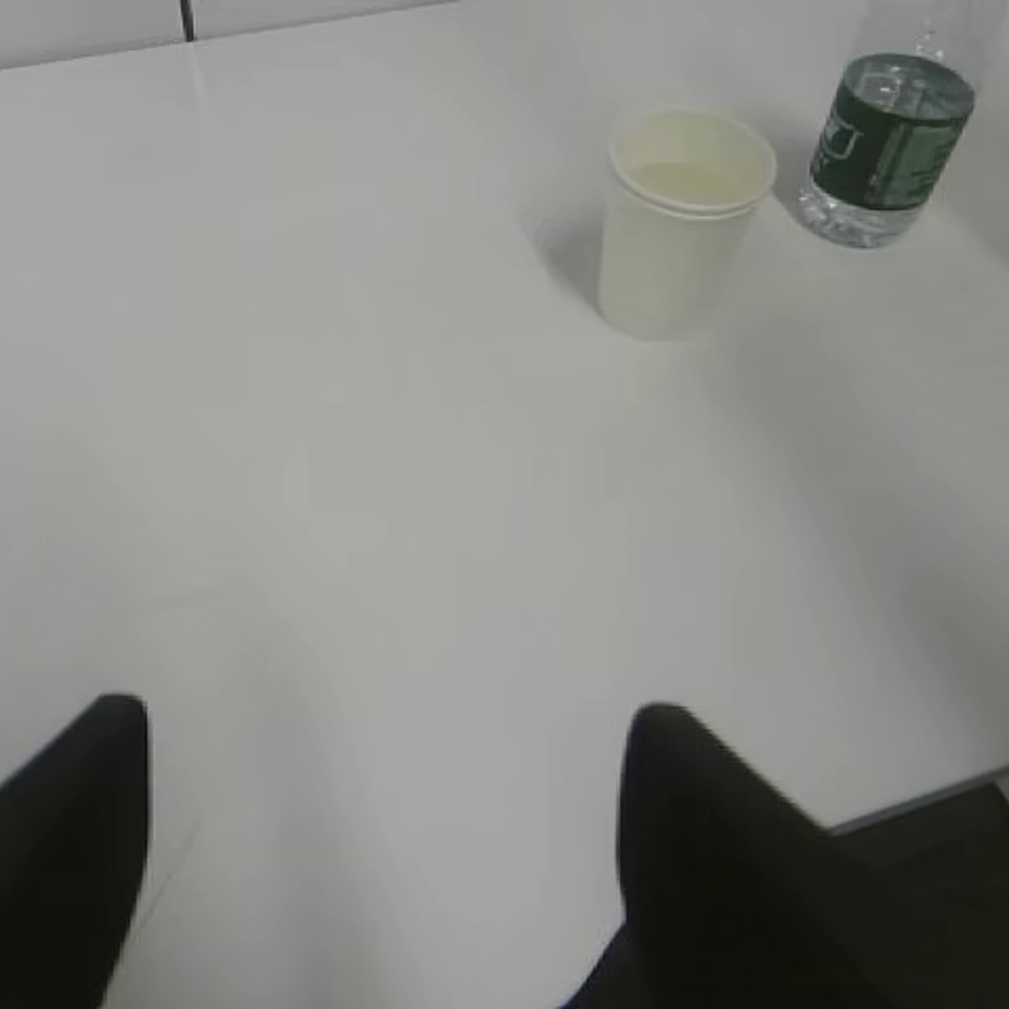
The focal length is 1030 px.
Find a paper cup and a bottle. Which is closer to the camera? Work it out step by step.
Paper cup: pixel (682, 217), depth ≈ 43.2 cm
Bottle: pixel (886, 131), depth ≈ 48.6 cm
Comparison: 43.2 < 48.6
Answer: paper cup
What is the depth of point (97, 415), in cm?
45.6
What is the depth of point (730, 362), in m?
0.479
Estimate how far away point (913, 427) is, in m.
0.453
